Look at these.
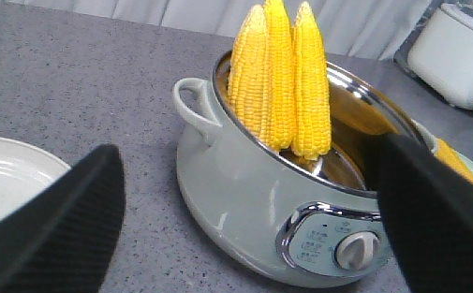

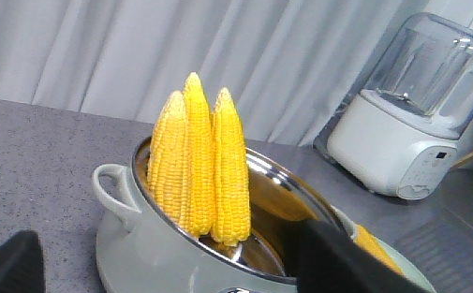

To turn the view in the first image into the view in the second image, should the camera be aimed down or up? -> Up
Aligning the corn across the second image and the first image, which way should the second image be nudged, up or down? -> Up
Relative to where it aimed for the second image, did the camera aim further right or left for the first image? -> Left
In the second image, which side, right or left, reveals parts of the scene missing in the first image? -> Right
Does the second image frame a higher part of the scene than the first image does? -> Yes
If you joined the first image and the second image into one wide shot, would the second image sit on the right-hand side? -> Yes
